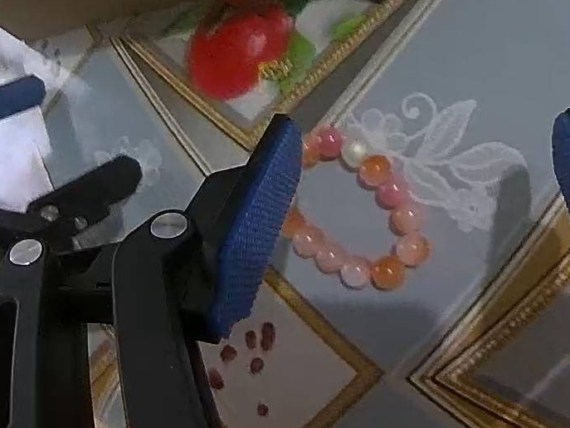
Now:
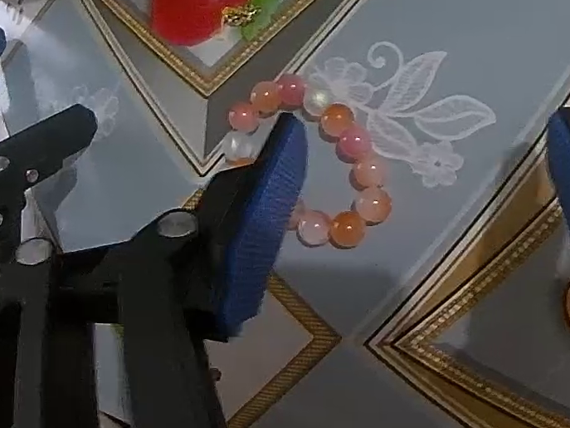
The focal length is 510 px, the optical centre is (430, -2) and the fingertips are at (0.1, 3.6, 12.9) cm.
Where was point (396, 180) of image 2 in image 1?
[433, 225]
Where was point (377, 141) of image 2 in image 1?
[414, 189]
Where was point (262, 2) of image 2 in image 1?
[297, 57]
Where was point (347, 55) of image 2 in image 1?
[382, 106]
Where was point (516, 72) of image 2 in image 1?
[541, 113]
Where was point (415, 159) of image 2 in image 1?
[451, 205]
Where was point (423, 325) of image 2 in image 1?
[461, 359]
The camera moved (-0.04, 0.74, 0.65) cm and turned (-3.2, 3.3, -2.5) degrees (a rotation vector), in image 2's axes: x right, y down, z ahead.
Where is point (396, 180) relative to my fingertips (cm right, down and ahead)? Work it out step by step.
Match in image 1: (433, 225)
Lens distortion: too large to triangulate
Estimated depth ≈ 13.6 cm
Right of the camera ≈ -1.0 cm
Down from the camera ≈ 5.1 cm
From the fingertips = (right, down, depth) - fingertips = (-1.0, 5.1, 13.6) - (0.1, 3.6, 12.9) = (-1.1, 1.5, 0.7) cm
Is that point where the fingertips would close? maybe
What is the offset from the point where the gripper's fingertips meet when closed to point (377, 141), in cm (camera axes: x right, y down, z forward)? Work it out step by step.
Match in image 1: (414, 189)
Lens distortion: too large to triangulate
Estimated depth ≈ 14.3 cm
Right of the camera = (x - centre x) · depth / focal length = (377 - 430) · 14.3 / 510 = -1.5 cm
Down from the camera = (y - centre y) · depth / focal length = (141 - (-2)) · 14.3 / 510 = 4.0 cm
From the fingertips = (right, down, depth) - fingertips = (-1.5, 4.0, 14.3) - (0.1, 3.6, 12.9) = (-1.6, 0.4, 1.4) cm
Is that point where the fingertips would close? maybe
